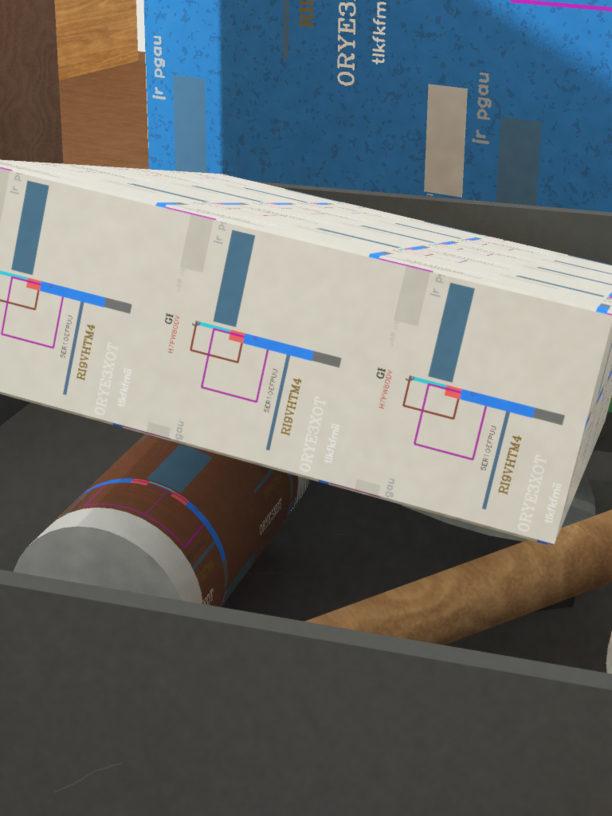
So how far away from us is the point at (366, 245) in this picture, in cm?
38.0

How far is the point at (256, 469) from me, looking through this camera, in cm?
58.2

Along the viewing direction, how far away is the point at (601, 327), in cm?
34.6

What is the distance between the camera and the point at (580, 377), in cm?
34.9

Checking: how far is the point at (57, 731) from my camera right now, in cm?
37.9

